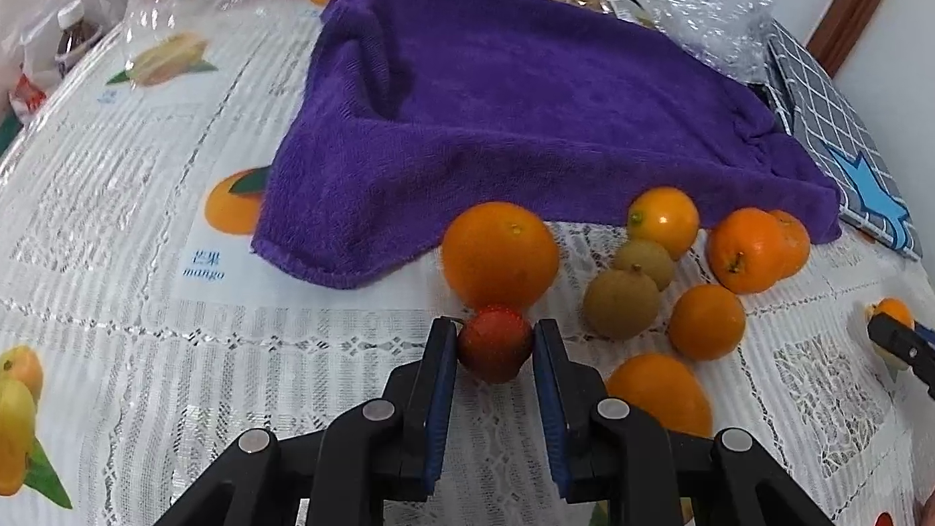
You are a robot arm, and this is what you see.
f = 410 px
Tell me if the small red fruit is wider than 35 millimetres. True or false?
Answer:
False
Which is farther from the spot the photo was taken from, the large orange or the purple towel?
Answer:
I'd go with the purple towel.
